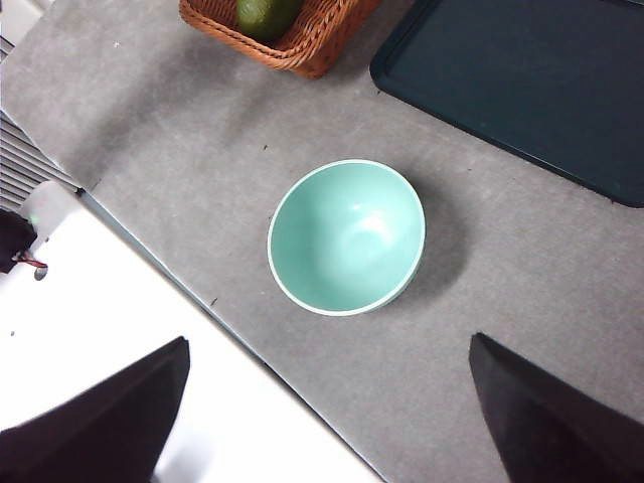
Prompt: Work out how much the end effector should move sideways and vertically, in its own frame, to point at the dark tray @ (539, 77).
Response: To line the gripper up with the dark tray @ (539, 77) in its own frame, it should move 17.3 centimeters right and 6.1 centimeters up.

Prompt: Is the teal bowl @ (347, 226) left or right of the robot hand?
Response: Aligning the TCP with the teal bowl requires a shift to the right.

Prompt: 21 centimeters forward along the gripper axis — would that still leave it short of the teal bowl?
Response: yes

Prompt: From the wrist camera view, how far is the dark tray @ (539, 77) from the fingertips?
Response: The gap from the gripper tips to the dark tray is around 34.7 centimeters.

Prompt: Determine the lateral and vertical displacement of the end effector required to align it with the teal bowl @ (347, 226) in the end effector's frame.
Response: The alignment correction needed for the teal bowl @ (347, 226) in the end effector's frame is 1.5 centimeters right and 5.8 centimeters down.

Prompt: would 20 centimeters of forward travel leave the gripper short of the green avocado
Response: yes

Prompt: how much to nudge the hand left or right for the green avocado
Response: The TCP must translate sideways to align with the green avocado, by 6.5 centimeters left.

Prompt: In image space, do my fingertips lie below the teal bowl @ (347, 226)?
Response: Yes.

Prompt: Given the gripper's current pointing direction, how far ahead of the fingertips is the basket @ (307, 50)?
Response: Measured along the approach axis, the fingertips are short of the basket by 32.8 centimeters.

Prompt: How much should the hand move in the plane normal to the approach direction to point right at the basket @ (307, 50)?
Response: To center the basket @ (307, 50) on the tool axis, the gripper moves 2.0 centimeters left and 8.3 centimeters up.

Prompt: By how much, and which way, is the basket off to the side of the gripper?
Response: Compared with the fingertips, the basket sits off to the side by 2.0 centimeters left.

